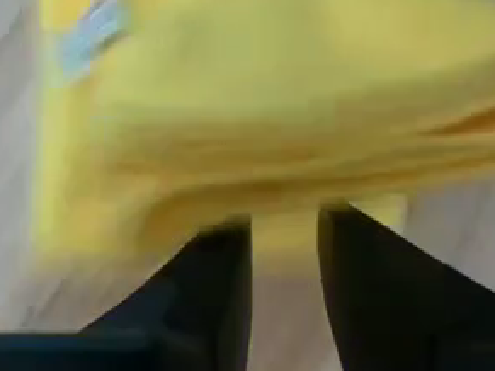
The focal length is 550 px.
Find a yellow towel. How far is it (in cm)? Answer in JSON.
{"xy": [307, 74], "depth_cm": 11.9}
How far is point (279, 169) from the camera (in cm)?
11.7
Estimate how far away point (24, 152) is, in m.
0.156
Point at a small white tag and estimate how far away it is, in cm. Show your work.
Pixel: (84, 43)
Opposite edges: (62, 67), (122, 6)
Size in pixels = √((122 - 62)² + (67 - 6)²) = 86 px
Physical size ≈ 2.1 cm
Distance from the camera = focal length · physical size / size in pixels = 550 · 2.1 / 86 = 13.4 cm
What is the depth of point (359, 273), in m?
0.078
